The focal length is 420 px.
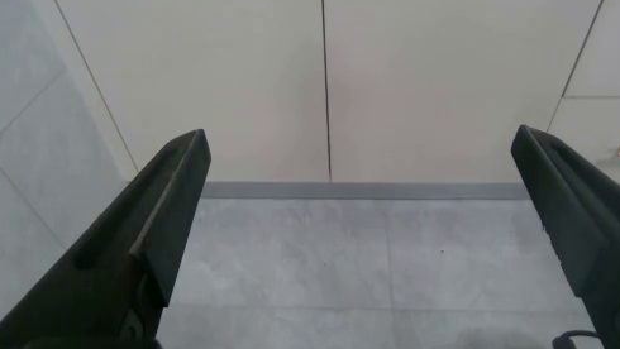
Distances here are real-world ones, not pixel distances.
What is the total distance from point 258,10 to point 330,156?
12.97 inches

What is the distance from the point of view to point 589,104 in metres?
0.717

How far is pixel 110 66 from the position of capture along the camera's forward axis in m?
0.705

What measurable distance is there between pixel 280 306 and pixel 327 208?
0.259 metres

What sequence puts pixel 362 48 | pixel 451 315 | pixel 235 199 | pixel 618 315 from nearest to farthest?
pixel 618 315 → pixel 362 48 → pixel 451 315 → pixel 235 199

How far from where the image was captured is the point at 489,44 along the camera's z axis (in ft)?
2.099

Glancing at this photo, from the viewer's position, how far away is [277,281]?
2.907 ft

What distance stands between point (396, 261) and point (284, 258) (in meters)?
0.247

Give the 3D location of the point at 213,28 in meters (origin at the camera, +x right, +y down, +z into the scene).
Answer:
(-0.152, -0.231, 0.647)

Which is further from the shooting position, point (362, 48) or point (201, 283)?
point (201, 283)

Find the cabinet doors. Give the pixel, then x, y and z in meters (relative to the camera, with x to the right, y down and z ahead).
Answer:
(323, 41), at (0.022, -0.215, 0.653)

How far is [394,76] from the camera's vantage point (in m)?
0.694

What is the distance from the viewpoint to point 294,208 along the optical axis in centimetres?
100.0

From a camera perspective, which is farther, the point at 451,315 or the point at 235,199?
the point at 235,199

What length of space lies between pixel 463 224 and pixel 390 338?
0.321 metres

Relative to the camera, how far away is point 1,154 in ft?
1.897

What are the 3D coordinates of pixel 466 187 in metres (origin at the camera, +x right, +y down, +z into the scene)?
(0.375, 0.031, 0.964)

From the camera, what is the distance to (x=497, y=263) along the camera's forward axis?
0.874 metres
